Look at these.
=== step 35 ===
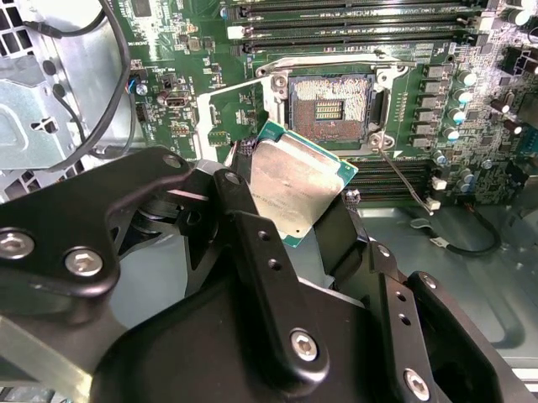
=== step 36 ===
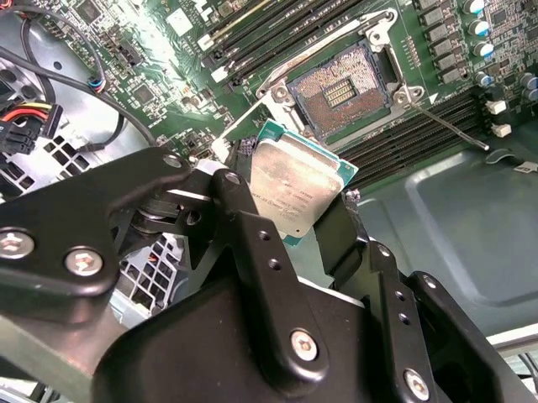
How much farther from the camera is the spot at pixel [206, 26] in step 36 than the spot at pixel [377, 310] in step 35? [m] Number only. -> 0.125
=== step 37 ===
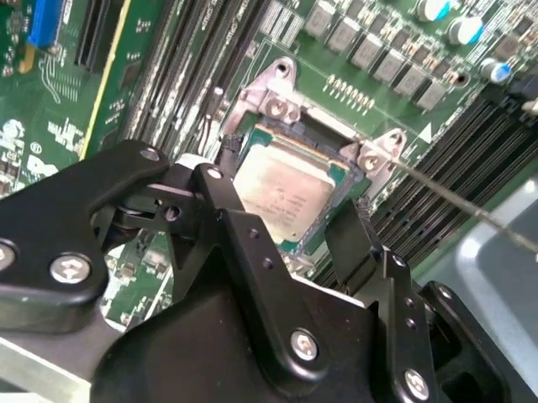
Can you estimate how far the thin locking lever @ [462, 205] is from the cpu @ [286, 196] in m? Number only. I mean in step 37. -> 0.084
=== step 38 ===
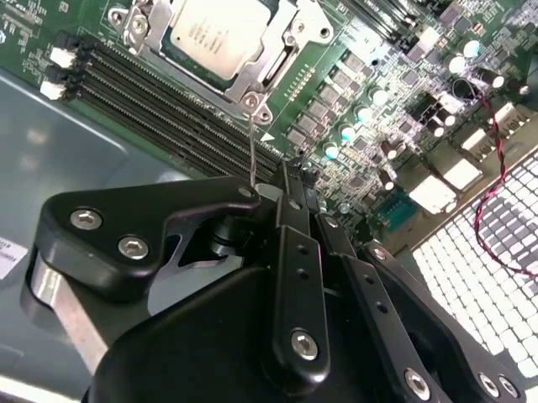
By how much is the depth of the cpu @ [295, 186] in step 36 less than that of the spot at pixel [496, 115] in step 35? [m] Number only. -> 0.090
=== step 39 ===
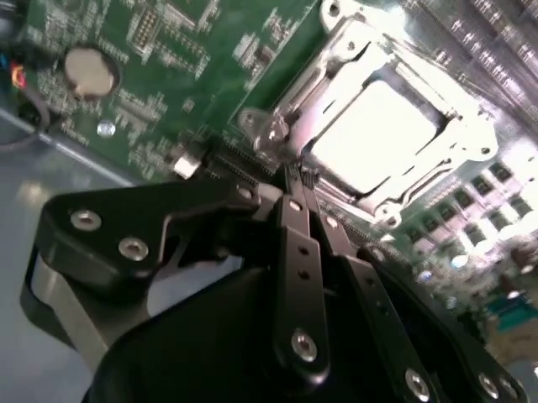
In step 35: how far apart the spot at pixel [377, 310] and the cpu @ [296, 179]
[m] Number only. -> 0.073
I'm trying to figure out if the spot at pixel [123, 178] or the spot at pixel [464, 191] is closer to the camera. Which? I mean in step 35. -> spot at pixel [123, 178]
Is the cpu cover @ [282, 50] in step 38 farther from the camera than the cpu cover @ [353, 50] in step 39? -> yes
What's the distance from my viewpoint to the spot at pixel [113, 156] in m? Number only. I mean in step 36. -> 0.283
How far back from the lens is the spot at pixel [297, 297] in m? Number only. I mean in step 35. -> 0.074
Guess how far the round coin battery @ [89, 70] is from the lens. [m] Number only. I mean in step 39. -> 0.138
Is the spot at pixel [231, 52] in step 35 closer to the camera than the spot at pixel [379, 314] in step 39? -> no
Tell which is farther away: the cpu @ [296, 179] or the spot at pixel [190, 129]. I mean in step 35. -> spot at pixel [190, 129]
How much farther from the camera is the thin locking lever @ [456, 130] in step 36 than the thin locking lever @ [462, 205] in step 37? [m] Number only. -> 0.043
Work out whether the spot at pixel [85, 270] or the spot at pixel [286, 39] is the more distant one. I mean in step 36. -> spot at pixel [286, 39]
